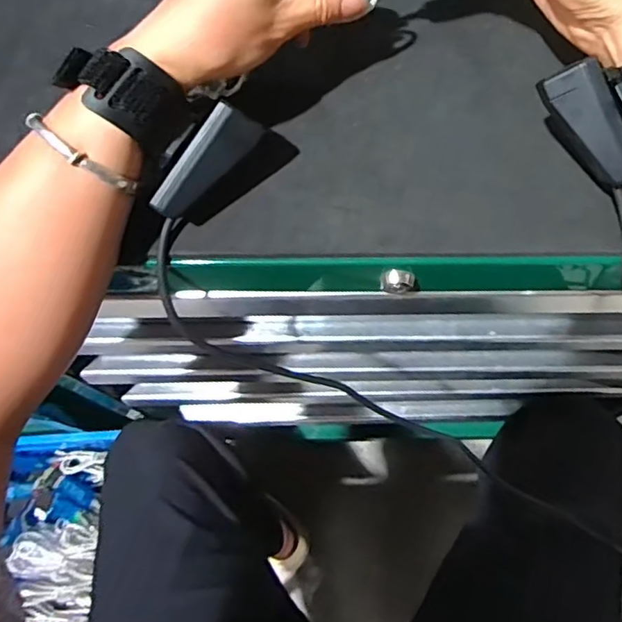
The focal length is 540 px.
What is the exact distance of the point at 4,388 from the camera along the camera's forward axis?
29.7cm

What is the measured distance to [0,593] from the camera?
0.291 m

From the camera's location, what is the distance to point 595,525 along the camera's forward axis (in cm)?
56.5

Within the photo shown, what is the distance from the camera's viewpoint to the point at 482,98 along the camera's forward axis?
334 millimetres

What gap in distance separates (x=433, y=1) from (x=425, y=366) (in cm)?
34.0

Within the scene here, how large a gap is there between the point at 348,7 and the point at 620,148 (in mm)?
175

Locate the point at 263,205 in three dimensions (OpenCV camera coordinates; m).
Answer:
(-0.025, -0.064, 0.318)

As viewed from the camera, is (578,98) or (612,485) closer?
(578,98)

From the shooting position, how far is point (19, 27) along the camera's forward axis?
0.393 metres

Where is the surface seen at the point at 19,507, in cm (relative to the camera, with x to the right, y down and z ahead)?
(-47.2, 30.4, 110.1)

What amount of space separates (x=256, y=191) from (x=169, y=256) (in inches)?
2.37

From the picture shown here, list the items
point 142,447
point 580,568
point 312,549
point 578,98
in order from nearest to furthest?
1. point 578,98
2. point 580,568
3. point 142,447
4. point 312,549

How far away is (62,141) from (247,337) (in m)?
0.253

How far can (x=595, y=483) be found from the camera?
0.574m

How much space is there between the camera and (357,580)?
1.099m

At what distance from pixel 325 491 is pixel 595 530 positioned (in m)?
0.631

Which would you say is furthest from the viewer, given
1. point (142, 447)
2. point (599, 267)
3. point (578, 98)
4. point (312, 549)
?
point (312, 549)

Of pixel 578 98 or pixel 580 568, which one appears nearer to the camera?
pixel 578 98

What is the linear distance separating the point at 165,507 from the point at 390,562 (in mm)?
578

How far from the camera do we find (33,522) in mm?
1064

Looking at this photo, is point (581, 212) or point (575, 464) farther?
point (575, 464)

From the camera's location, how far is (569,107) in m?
0.255

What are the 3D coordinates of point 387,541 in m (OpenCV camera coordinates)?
(0.156, 0.403, 1.103)
